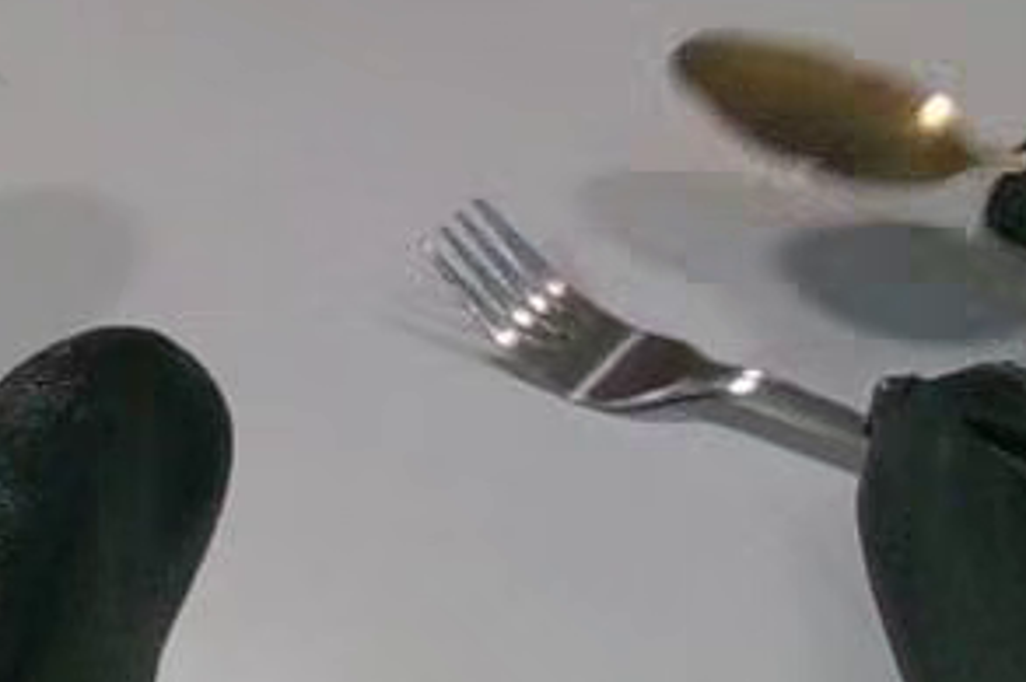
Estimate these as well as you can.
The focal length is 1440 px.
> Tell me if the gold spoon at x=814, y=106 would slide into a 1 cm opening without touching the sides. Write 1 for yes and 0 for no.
0
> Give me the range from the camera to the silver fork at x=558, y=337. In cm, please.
30.7 cm
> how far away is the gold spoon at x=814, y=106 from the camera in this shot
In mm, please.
275 mm
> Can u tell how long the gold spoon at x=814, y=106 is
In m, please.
0.072 m
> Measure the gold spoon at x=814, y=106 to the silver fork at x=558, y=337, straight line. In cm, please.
7.2 cm
